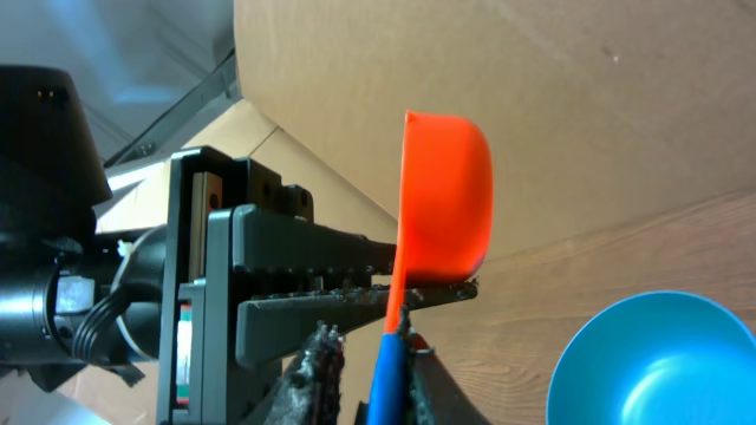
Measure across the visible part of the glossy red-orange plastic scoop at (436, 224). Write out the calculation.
True span ~ 2.9 cm
Edges: (398, 221), (489, 230)
Span in the image = sqrt((489 - 398)**2 + (230 - 221)**2) = 91 px
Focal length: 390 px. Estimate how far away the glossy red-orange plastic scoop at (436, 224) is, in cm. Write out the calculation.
Distance from the camera = focal length * true span / span in the image = 390 * 2.9 / 91 = 12.4 cm
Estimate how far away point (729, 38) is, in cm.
33.7
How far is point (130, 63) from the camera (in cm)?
217.6
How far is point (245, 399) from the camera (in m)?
0.12
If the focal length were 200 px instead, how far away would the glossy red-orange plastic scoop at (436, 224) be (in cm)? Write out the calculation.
Distance from the camera = focal length * true span / span in the image = 200 * 2.9 / 91 = 6.4 cm
